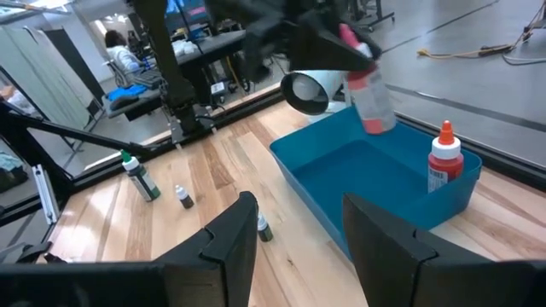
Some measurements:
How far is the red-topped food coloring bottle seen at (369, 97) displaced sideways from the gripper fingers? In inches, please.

Right by 3.5 inches.

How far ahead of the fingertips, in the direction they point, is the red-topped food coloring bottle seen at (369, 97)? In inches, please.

Around 7.8 inches.

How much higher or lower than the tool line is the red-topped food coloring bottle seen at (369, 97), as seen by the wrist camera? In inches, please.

Up by 0.4 inches.

